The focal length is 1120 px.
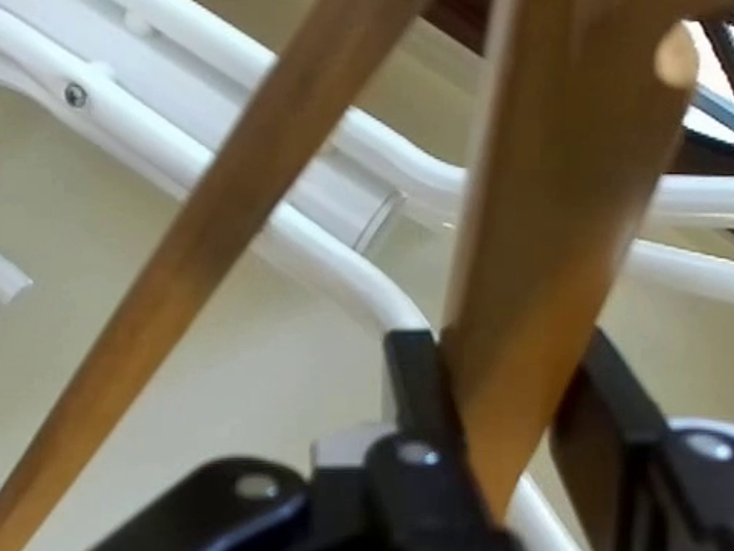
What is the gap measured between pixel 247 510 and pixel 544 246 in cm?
4.7

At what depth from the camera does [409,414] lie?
0.457ft

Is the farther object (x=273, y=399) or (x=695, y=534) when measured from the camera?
(x=273, y=399)

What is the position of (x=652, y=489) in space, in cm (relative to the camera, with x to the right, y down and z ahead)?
(3.2, 2.4, 13.0)

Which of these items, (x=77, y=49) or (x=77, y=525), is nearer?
(x=77, y=49)

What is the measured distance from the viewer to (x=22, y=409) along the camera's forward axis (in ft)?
5.075

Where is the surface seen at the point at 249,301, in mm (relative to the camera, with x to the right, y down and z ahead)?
(-176, 38, 1657)

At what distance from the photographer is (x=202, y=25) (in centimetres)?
39.7

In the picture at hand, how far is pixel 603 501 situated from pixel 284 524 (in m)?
0.051

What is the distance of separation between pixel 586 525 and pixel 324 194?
0.819ft

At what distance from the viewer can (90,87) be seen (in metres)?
0.394

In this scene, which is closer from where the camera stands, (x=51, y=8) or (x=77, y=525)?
(x=51, y=8)

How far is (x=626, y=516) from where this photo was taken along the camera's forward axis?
140 millimetres

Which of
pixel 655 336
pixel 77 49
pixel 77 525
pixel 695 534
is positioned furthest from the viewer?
pixel 655 336

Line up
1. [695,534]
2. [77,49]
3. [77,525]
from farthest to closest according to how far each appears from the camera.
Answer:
1. [77,525]
2. [77,49]
3. [695,534]

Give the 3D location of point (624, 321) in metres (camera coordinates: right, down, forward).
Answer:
(0.403, 0.072, 1.788)

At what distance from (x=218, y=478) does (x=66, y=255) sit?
5.128 ft

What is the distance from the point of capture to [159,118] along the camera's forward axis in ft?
1.297

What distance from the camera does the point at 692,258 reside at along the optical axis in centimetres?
44.8

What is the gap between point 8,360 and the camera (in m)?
1.567

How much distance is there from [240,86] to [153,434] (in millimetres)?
1245

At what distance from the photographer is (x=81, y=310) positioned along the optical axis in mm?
1597

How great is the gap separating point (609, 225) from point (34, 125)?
65.17 inches
